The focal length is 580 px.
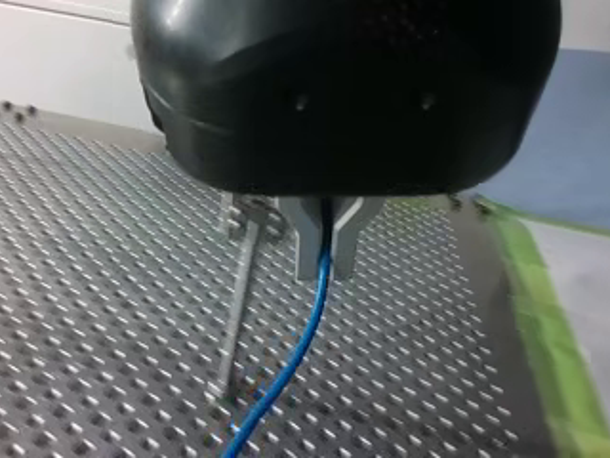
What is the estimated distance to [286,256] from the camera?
48.4cm

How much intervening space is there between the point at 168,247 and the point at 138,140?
0.24 metres

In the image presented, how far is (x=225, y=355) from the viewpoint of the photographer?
0.32 m

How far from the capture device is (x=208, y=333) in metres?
0.38

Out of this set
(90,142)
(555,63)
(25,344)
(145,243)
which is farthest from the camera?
(555,63)

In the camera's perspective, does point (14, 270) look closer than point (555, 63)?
Yes

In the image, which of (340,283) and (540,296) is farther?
(540,296)

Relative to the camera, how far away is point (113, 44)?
1.09m

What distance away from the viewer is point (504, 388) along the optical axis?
1.264ft

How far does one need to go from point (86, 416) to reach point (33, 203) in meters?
0.25

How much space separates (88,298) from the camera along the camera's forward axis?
383mm

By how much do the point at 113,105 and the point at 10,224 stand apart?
741 millimetres

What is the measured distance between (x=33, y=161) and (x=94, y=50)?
2.018 feet

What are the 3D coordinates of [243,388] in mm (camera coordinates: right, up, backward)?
(-36, -94, -338)

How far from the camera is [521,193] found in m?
0.80

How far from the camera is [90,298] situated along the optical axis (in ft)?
1.26

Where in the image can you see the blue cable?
(302, 350)

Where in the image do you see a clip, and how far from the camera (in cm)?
[243,287], 29.6 cm

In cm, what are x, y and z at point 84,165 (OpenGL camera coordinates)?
(-21.8, 6.3, -56.9)
